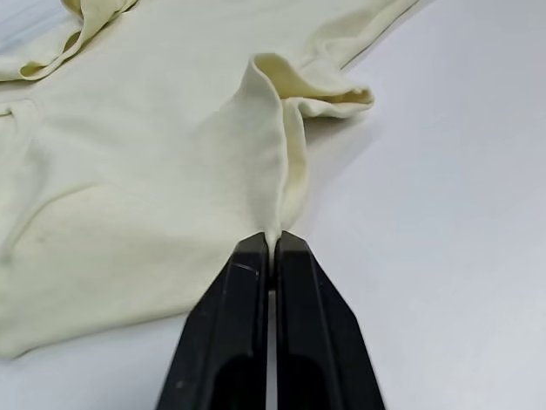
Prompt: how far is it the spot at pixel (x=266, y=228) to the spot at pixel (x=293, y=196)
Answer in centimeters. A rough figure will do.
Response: 2 cm

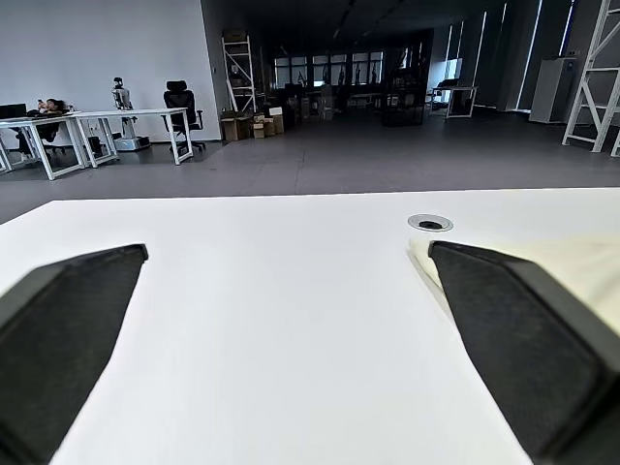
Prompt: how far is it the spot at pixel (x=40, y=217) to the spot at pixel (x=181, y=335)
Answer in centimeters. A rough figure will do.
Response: 57 cm

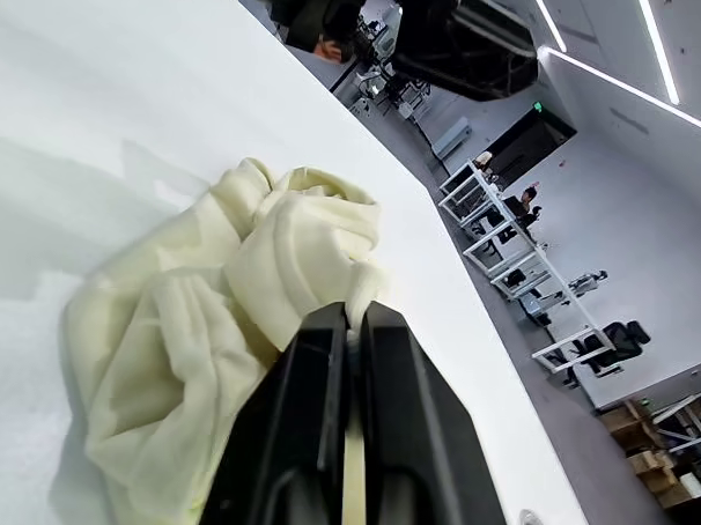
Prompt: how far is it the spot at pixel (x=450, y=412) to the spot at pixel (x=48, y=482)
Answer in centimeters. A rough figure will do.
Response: 11 cm

